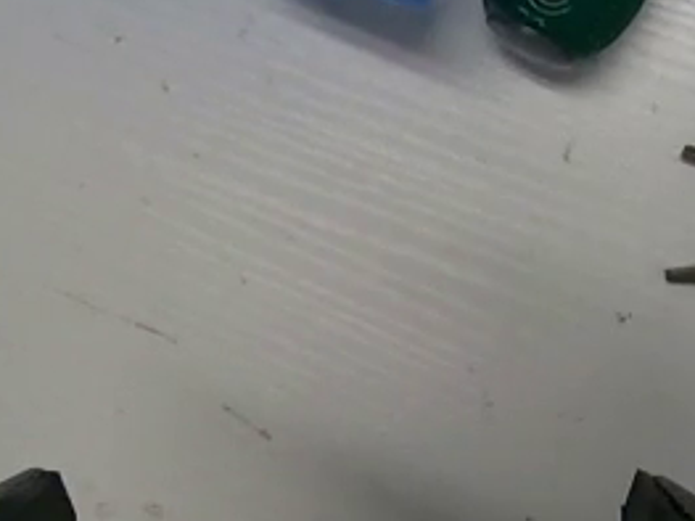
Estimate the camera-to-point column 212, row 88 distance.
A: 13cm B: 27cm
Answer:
B
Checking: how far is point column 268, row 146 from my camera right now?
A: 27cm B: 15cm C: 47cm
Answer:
A
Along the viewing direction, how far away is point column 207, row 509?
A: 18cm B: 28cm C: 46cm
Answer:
B
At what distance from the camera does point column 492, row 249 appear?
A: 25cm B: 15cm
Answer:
A
